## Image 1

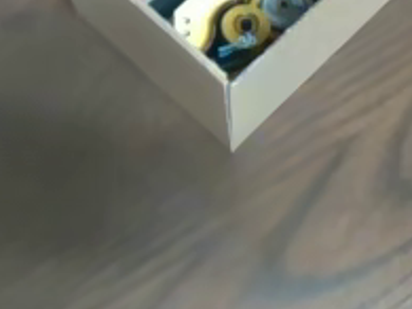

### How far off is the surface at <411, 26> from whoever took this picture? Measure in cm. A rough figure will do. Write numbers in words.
forty-four centimetres

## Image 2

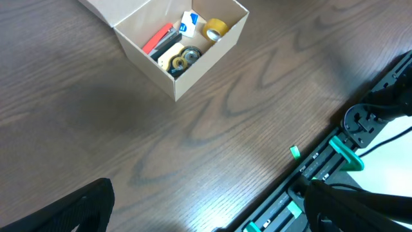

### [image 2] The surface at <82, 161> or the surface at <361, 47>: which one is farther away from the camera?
the surface at <361, 47>

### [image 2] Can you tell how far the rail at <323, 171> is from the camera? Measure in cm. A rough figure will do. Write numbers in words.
thirty-nine centimetres

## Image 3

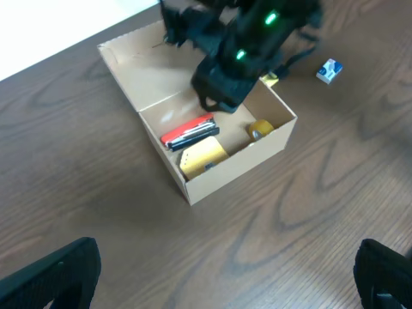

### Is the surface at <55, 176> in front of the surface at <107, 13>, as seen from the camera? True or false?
true

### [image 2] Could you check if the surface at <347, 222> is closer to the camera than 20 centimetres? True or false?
true

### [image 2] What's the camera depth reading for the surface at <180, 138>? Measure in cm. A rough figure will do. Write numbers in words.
forty centimetres

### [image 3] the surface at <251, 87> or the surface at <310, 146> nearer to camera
the surface at <251, 87>

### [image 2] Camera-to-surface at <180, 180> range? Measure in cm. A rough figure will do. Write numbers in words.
thirty-eight centimetres

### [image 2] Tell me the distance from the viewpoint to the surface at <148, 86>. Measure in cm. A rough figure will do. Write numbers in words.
forty-one centimetres

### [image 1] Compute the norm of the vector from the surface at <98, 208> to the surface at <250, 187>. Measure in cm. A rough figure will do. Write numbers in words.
nine centimetres

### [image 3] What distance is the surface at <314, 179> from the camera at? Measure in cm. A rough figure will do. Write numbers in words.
forty-six centimetres

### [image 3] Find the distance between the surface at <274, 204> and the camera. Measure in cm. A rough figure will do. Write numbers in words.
forty-four centimetres

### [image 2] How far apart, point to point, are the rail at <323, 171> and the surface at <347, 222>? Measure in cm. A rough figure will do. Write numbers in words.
thirty-seven centimetres

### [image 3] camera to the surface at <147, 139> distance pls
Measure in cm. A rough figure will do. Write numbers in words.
fifty-one centimetres

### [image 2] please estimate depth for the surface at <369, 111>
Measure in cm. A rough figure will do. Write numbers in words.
forty-two centimetres

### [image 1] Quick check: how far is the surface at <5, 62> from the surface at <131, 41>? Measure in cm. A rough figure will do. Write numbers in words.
nine centimetres

